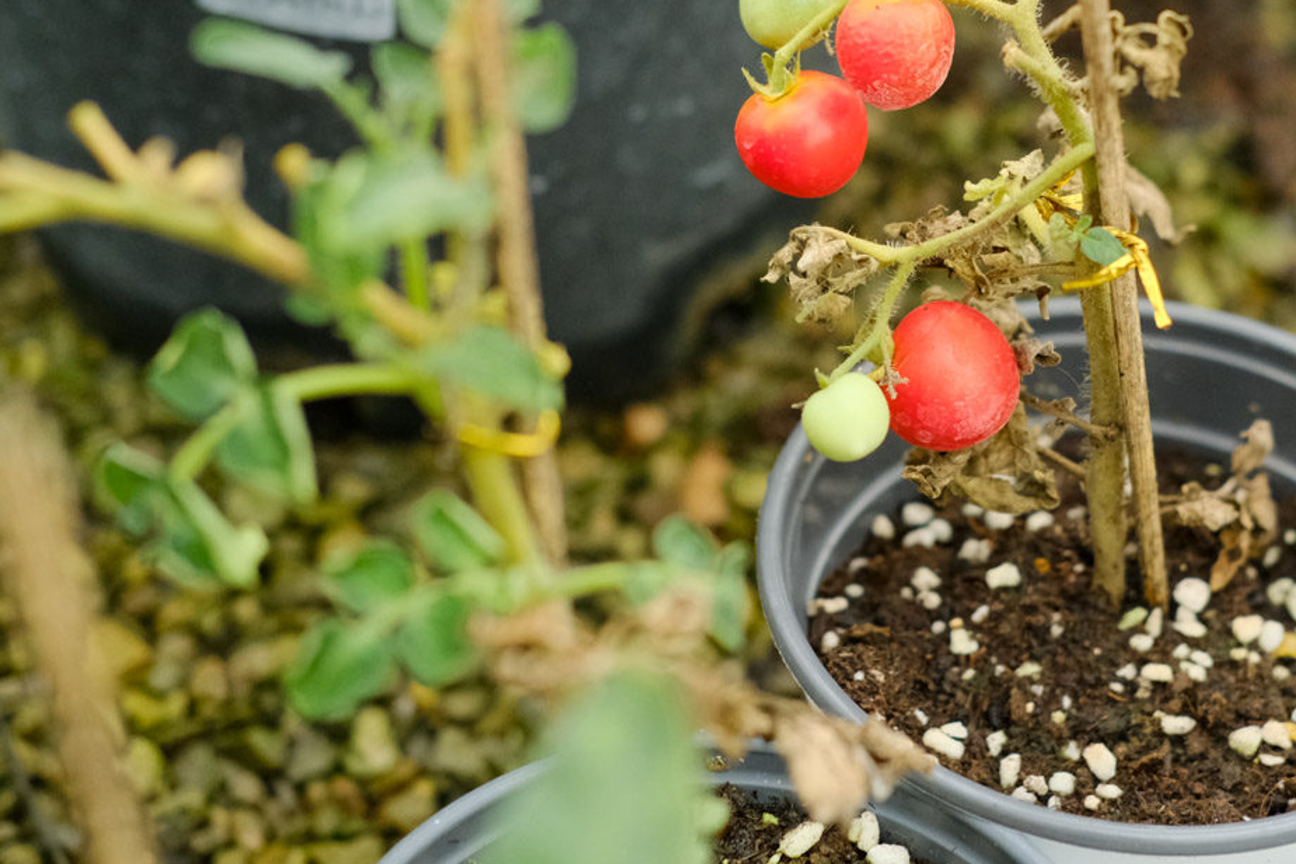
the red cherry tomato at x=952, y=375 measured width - 2.4 centimetres
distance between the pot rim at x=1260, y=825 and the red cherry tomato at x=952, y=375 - 9.9 centimetres
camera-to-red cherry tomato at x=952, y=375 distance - 49.4 centimetres
